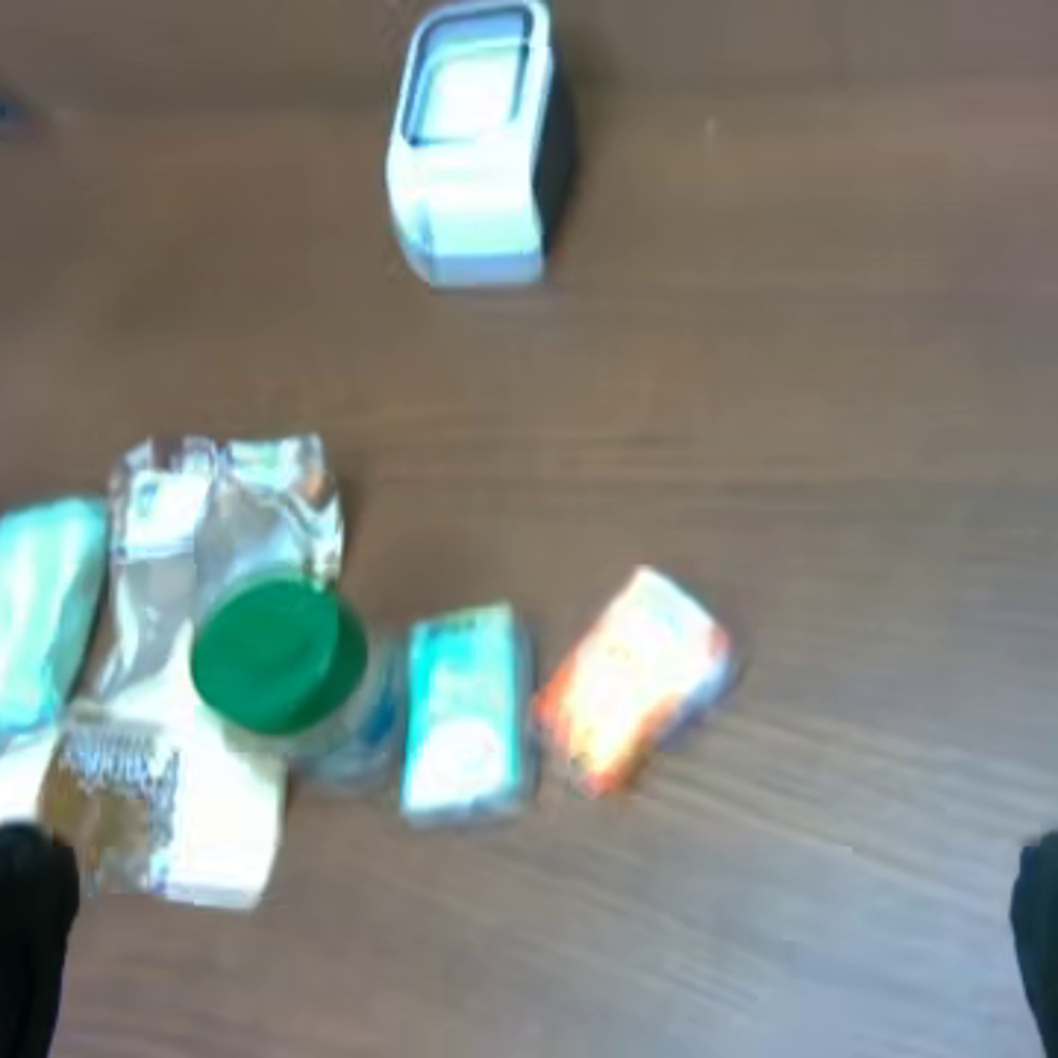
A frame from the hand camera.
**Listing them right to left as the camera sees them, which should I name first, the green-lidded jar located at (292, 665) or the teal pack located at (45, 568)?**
the green-lidded jar

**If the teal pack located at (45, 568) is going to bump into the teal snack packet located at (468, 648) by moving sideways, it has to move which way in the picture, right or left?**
right

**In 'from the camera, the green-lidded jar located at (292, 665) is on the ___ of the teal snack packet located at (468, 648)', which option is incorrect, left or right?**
right

